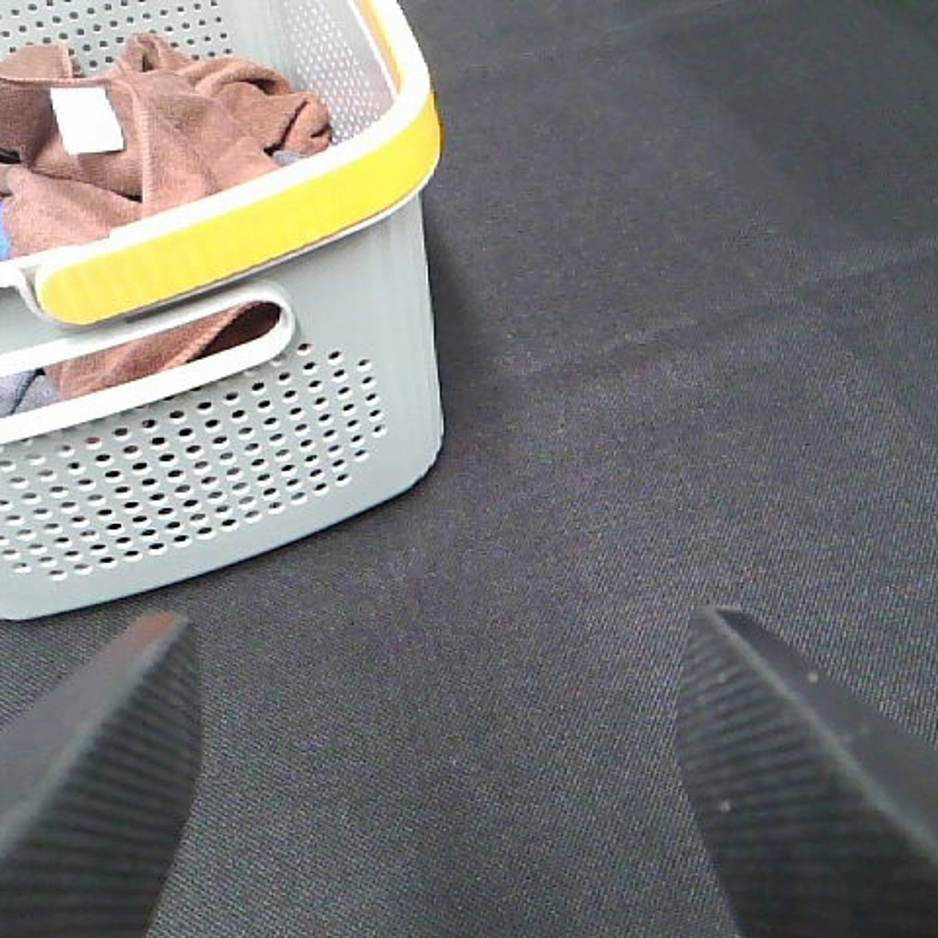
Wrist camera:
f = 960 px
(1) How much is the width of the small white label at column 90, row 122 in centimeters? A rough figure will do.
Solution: 3
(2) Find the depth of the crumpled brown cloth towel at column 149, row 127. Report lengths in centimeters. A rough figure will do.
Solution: 46
